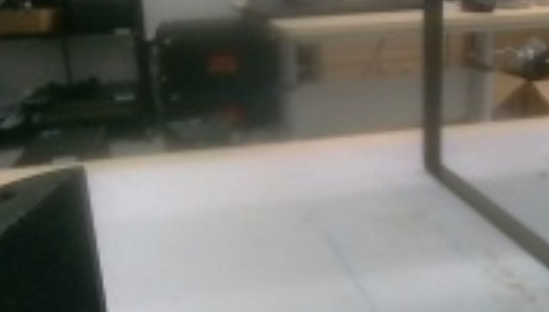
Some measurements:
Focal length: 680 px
Of point 325,310 and point 503,201, which sits deeper in the scene? Point 503,201
Please compare point 413,1 and point 188,10 and say which is nearer to the camera. Point 413,1
Relative to the camera, is point 438,92 nearer than point 441,301? Write 1 for yes and 0 for no. 0
